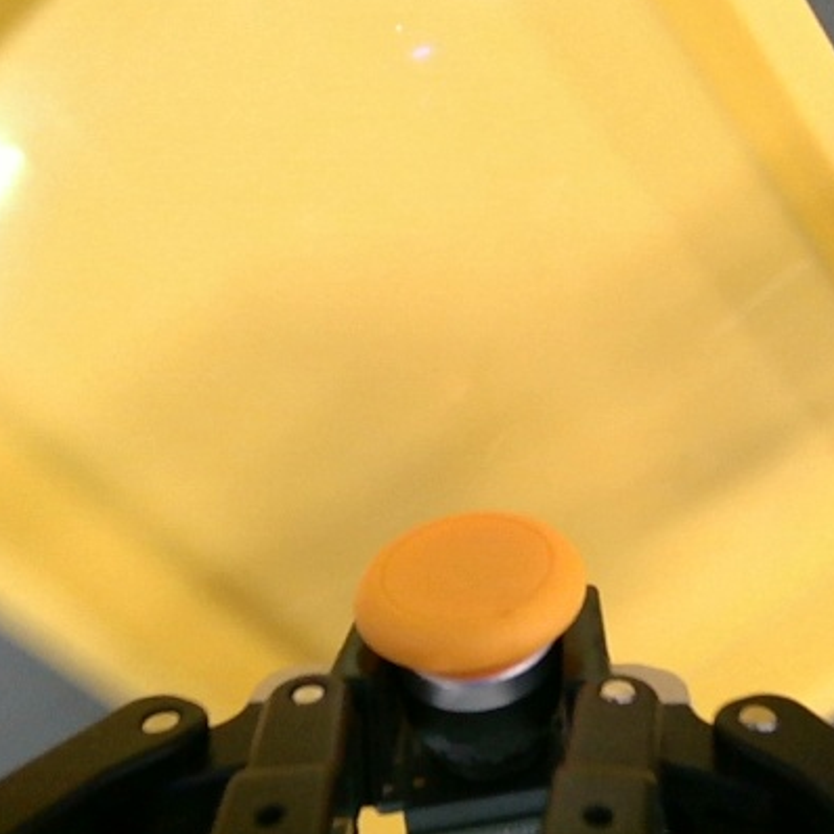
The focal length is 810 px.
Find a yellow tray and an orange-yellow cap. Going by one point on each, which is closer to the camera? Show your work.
Yellow tray: at (319, 202), depth ≈ 21.9 cm
Orange-yellow cap: at (468, 594), depth ≈ 13.0 cm
Depths: 13.0 < 21.9
Closer to the camera: orange-yellow cap
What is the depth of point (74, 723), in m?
0.276
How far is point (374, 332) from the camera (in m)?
0.234
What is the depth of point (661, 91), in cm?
21.8
